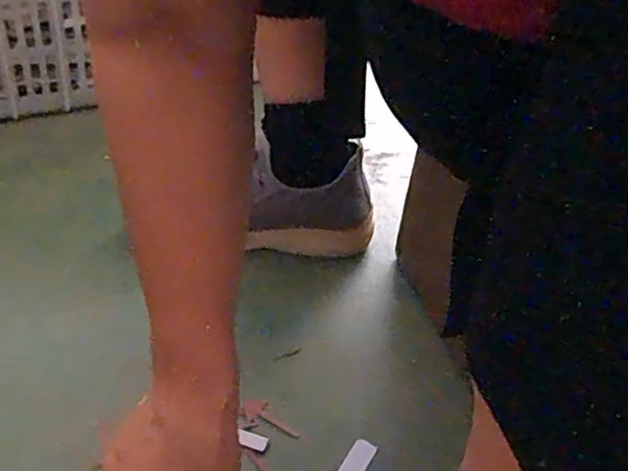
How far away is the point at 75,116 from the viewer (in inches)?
31.85

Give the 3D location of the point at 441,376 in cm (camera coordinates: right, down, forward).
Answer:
(10.3, 11.5, 50.0)

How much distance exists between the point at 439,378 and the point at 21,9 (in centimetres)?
60.9

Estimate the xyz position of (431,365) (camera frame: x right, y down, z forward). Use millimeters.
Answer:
(96, 108, 510)

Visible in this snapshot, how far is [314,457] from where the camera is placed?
0.450 metres

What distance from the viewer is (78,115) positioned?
0.811 metres

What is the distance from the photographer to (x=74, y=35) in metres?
0.755

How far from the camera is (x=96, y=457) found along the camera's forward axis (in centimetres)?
40.2

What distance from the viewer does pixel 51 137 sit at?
783 mm

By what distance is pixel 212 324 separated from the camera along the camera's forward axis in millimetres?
331

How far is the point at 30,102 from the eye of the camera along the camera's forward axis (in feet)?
2.557

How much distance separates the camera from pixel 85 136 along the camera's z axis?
787mm

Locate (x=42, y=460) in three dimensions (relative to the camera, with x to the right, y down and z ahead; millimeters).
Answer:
(-188, 155, 398)
